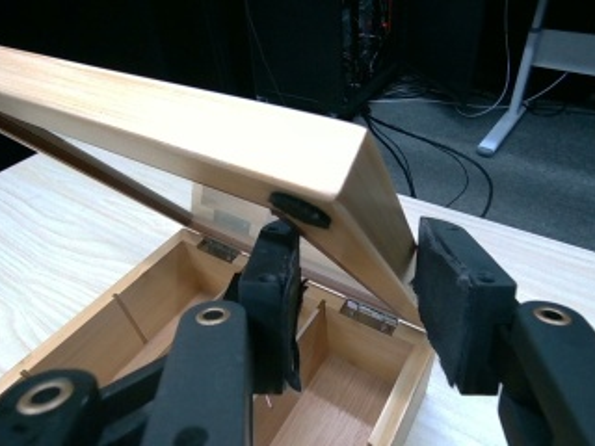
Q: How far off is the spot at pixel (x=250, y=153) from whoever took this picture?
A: approx. 0.072 m
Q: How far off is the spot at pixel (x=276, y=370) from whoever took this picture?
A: approx. 0.075 m
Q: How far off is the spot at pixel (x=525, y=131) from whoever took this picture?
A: approx. 1.661 m
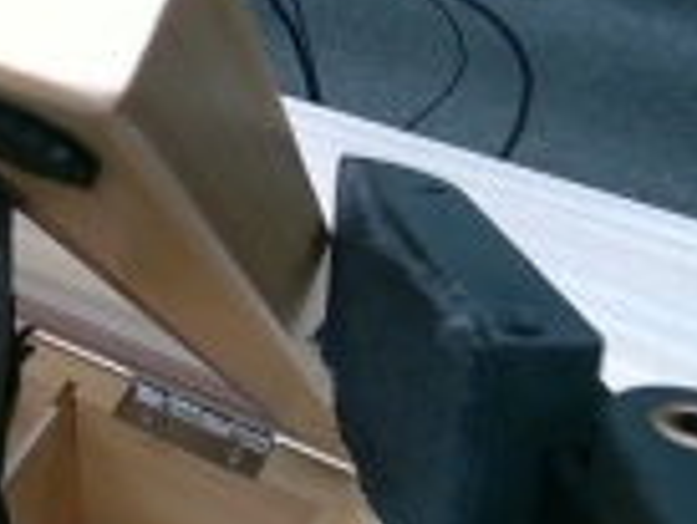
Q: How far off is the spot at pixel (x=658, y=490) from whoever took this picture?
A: approx. 0.069 m
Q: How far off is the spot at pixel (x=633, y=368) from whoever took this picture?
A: approx. 0.404 m
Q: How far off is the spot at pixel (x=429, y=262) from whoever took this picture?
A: approx. 0.086 m
